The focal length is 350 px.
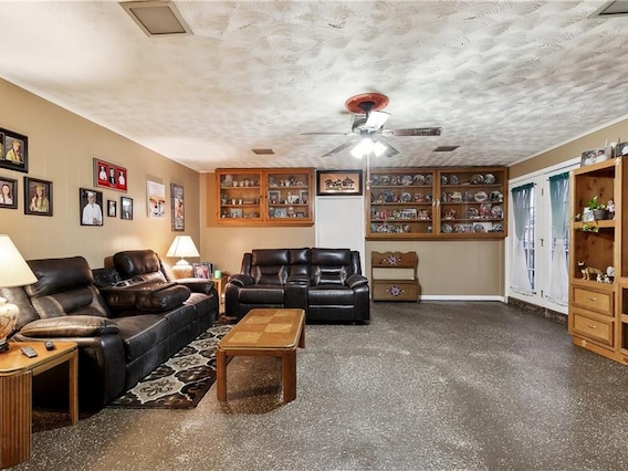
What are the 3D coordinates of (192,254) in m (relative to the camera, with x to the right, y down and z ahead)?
(-1.78, 0.28, 5.04)

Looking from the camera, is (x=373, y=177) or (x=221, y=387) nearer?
(x=221, y=387)

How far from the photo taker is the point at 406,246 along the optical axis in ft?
21.7

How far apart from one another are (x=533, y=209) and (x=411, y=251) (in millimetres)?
2043

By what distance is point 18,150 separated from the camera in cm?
273

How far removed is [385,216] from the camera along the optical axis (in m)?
6.60

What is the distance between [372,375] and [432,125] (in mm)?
2745

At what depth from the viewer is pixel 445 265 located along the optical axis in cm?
655

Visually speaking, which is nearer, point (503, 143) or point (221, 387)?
point (221, 387)

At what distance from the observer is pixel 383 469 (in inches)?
70.9

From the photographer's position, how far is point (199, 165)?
607 centimetres

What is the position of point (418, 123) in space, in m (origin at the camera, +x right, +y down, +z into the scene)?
(1.14, -1.23, 3.82)

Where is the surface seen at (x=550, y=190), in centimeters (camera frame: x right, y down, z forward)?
(342, -65, 510)

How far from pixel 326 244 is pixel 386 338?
2758 mm

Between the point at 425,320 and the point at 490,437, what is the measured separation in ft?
9.78

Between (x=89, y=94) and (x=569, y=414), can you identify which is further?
(x=89, y=94)

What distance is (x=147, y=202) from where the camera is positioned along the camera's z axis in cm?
470

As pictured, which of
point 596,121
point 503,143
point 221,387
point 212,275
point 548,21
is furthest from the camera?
point 212,275

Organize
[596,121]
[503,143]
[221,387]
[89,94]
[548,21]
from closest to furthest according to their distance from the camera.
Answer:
[548,21] → [221,387] → [89,94] → [596,121] → [503,143]

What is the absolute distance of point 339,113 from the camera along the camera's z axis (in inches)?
137

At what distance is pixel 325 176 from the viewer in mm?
6568

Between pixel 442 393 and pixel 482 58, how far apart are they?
2.46 m

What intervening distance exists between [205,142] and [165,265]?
1.86 meters
